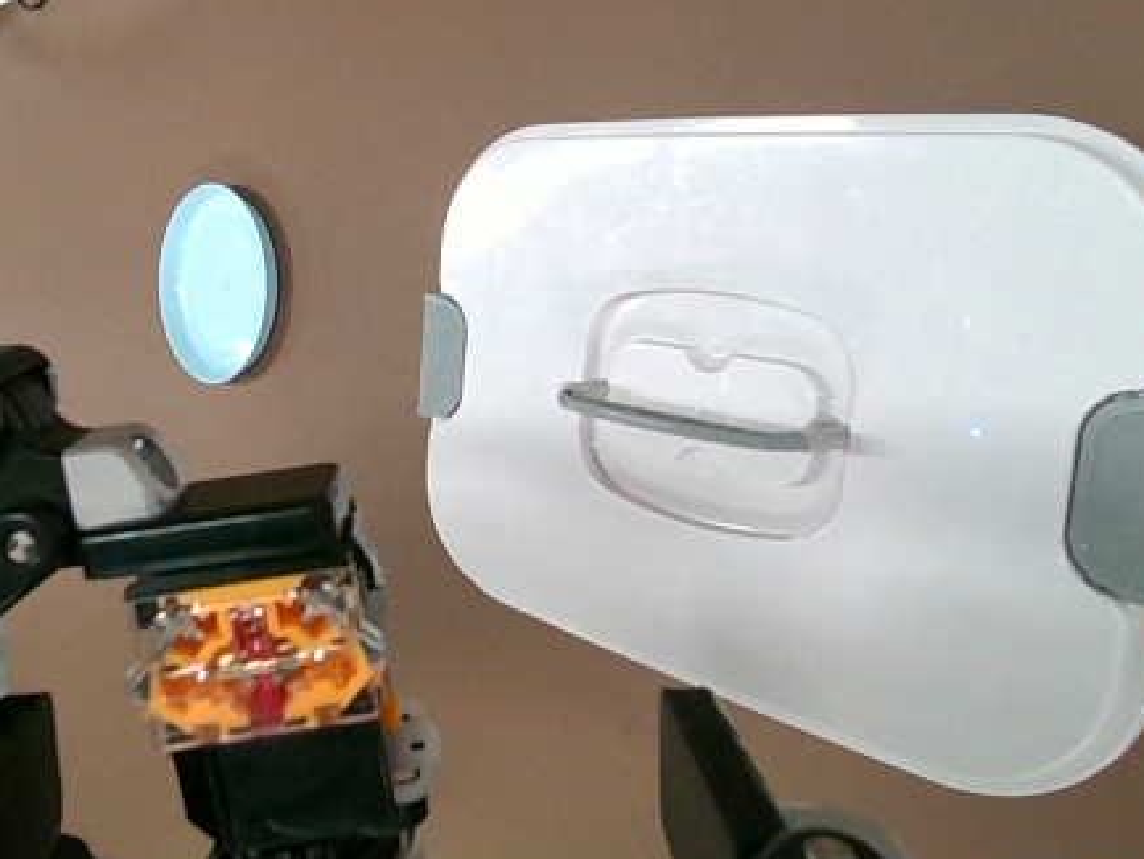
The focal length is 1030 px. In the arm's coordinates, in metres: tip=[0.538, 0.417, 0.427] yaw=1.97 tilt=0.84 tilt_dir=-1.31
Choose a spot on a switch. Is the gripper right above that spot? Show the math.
Switch: pixel (257, 670)
Spot straight below the gripper: (358, 709)
Error right in the image ≈ -0.001 m
Error up in the image ≈ 0.011 m
Image right, in the arm's axes = (cos(yaw), sin(yaw)) = (cos(1.97), sin(1.97)) = (-0.389, 0.921)
Image up, in the arm's axes = (-sin(yaw), cos(yaw)) = (-0.921, -0.389)
Move = error right × image right + error up × image up = -0.001 × (-0.389, 0.921) + 0.011 × (-0.921, -0.389) = (-0.010, -0.005) m
Target = tip + move = (0.538, 0.417) + (-0.010, -0.005) = (0.528, 0.412) m
Length of the move = √((-0.010)² + (-0.005)²) = 0.011 m
Lined up (within 0.02 m)? 0.011 < 0.02, so yes
